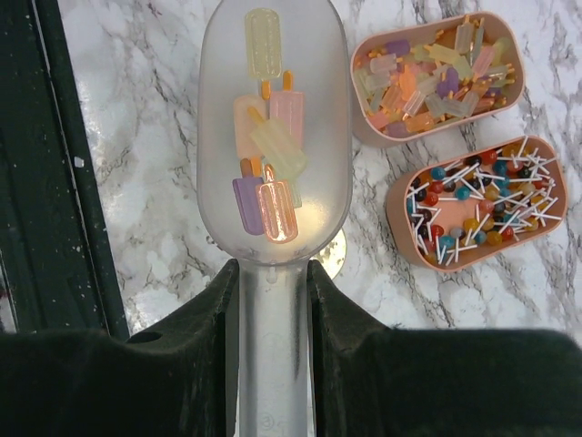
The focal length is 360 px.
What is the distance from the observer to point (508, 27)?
358mm

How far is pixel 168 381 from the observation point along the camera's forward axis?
0.05 meters

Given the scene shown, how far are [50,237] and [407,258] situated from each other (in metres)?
0.32

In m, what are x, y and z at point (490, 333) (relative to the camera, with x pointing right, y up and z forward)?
(0.019, -0.011, 0.034)

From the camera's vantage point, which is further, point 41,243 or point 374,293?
point 374,293

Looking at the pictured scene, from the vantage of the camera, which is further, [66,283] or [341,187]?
[66,283]

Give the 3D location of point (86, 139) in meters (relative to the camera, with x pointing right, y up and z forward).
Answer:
(-0.178, 0.070, 0.304)

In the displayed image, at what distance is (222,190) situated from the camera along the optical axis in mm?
134

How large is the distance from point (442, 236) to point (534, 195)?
10.8 centimetres

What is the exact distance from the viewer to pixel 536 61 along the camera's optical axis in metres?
0.42

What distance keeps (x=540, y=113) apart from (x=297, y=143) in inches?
16.55

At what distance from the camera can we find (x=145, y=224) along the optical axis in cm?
31.2

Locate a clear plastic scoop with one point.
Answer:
[227, 82]

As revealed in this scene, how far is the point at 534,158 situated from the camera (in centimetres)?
37.5

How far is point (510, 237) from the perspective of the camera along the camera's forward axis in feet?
1.20

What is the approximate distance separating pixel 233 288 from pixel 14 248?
273 millimetres

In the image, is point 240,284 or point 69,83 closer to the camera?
point 240,284

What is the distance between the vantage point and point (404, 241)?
13.46 inches
